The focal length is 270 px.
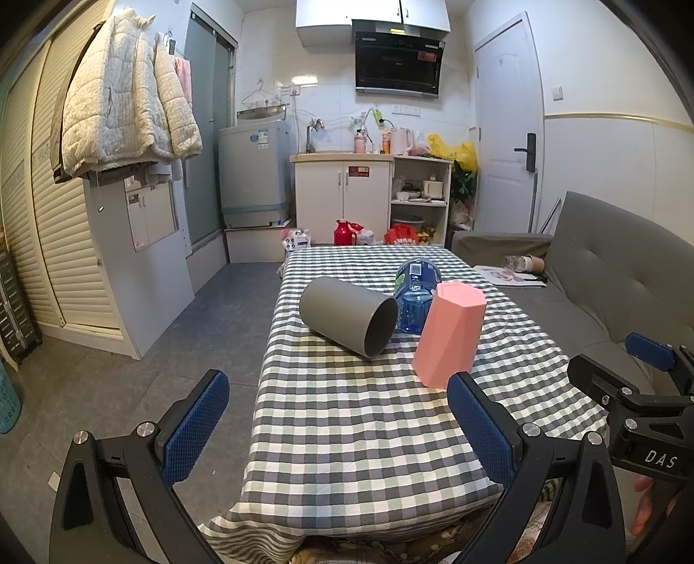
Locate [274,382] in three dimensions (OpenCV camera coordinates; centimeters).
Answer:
(-6.4, 8.7, 25.9)

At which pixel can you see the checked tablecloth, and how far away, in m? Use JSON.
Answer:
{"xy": [369, 425], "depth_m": 0.212}

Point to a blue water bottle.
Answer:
[415, 291]

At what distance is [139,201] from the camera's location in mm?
922

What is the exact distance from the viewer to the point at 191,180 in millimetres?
1419

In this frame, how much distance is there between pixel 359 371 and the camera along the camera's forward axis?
0.274 meters

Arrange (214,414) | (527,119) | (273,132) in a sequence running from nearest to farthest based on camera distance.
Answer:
(214,414) < (527,119) < (273,132)

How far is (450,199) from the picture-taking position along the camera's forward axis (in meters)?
2.024

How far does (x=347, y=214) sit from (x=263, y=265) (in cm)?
74.4

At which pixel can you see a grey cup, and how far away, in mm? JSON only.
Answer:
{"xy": [349, 316], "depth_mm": 271}

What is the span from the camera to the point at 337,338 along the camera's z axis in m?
0.290

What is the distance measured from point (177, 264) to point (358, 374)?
4.654 ft

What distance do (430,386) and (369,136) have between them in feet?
7.475

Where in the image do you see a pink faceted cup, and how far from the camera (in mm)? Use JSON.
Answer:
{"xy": [449, 334], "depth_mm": 222}

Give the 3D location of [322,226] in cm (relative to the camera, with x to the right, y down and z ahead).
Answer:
(-11.7, -53.5, 197.9)

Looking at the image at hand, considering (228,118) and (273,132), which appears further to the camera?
(228,118)

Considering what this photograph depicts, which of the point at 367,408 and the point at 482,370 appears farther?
the point at 482,370

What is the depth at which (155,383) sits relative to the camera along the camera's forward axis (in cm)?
86.5

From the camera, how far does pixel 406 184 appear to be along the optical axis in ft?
6.599

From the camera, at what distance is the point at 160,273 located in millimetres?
1151

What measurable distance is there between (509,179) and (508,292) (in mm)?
1132
